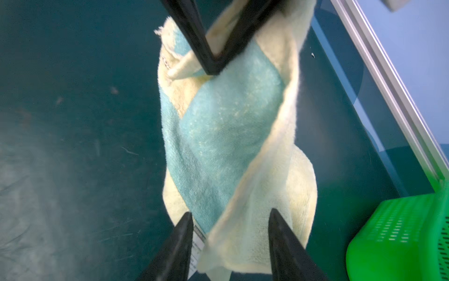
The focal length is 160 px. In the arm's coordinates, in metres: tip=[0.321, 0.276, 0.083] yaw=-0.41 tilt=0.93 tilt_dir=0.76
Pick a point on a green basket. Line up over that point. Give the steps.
Green basket: pixel (398, 248)
Going straight down, the gripper lands at: (190, 210)
Offset right in the image ≈ 0.228 m
Offset up in the image ≈ -0.044 m
Image right, in the arm's axes = (cos(yaw), sin(yaw)) = (cos(-0.41), sin(-0.41)) = (0.917, -0.399)
Image up, in the arm's axes = (-sin(yaw), cos(yaw)) = (0.399, 0.917)
Move = offset right × image right + offset up × image up = 0.228 × (0.917, -0.399) + (-0.044) × (0.399, 0.917) = (0.192, -0.131) m
New position = tip + move = (0.321, 0.276) + (0.192, -0.131) = (0.513, 0.145) m
Length of the move = √(0.192² + (-0.131)²) = 0.232 m
Lined up to begin with (within 0.02 m)? 0.232 ≥ 0.02, so no
